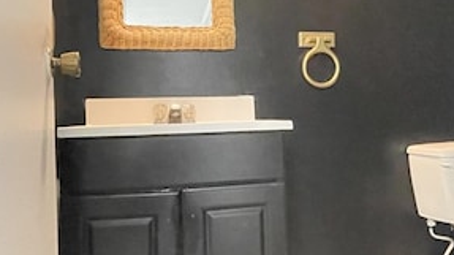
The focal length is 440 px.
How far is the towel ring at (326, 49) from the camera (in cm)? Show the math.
Edges: (319, 31), (319, 89)
True size ≈ 24.7 cm
Size in pixels = 89 - 31 = 58 px
Depth = focal length × true size / size in pixels = 440 × 24.7 / 58 = 187.4 cm
